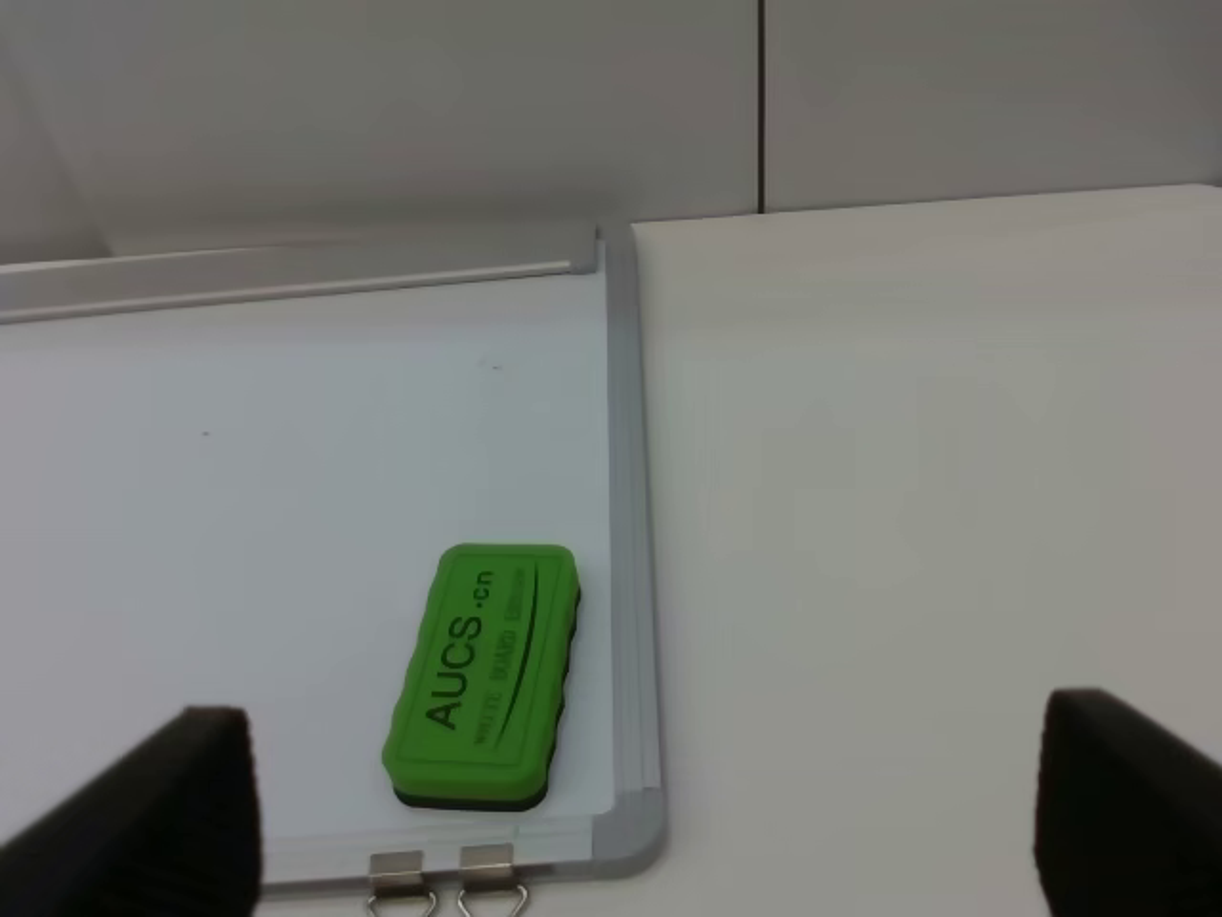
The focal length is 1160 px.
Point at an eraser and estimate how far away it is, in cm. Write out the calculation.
Position in the image: (487, 673)
Edges: (411, 661), (563, 690)
Size in the image = √((563 - 411)² + (690 - 661)²) = 155 px
Actual size ≈ 5.8 cm
Distance from the camera = focal length · actual size / size in the image = 1160 · 5.8 / 155 = 43.4 cm
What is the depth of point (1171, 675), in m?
0.431
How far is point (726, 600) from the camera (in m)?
0.473
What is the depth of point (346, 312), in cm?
63.5
